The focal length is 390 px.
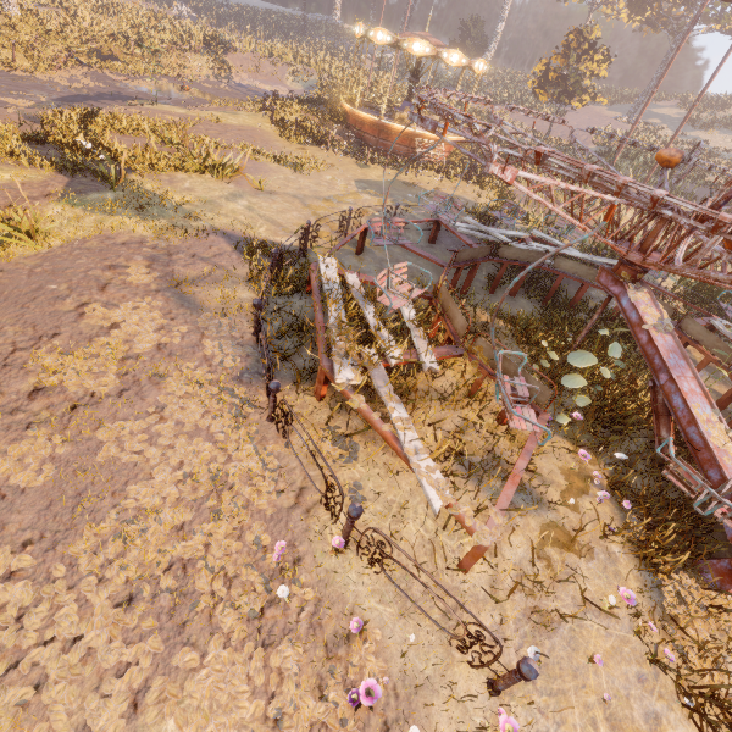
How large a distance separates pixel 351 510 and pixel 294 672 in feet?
4.72

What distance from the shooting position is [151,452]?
4807 millimetres

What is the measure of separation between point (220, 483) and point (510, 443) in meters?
4.49

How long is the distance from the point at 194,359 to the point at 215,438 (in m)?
1.66

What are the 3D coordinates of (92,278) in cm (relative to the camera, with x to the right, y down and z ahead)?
(-503, -161, 712)

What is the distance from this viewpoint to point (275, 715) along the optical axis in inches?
130

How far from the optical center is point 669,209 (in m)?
6.79

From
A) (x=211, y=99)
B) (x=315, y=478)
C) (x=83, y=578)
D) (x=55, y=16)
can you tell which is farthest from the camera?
(x=55, y=16)

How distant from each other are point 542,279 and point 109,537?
13229mm

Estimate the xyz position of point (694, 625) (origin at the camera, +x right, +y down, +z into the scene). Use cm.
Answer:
(394, 310, 476)

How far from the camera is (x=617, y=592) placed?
16.1 feet

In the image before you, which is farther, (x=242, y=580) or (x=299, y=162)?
(x=299, y=162)

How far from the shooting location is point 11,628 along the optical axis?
343cm

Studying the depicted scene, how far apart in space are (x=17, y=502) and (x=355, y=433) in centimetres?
379

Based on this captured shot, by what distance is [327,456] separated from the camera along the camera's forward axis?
207 inches

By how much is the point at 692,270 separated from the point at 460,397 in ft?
12.1

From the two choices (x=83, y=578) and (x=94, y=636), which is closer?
(x=94, y=636)

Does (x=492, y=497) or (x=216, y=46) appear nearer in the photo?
(x=492, y=497)

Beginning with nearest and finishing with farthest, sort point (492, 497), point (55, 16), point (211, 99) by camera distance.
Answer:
point (492, 497) < point (211, 99) < point (55, 16)

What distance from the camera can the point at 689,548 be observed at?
541 cm

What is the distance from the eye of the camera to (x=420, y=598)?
170 inches

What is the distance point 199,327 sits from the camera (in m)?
6.79

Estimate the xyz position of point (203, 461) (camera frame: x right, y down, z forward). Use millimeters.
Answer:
(-2022, 1186, 4874)
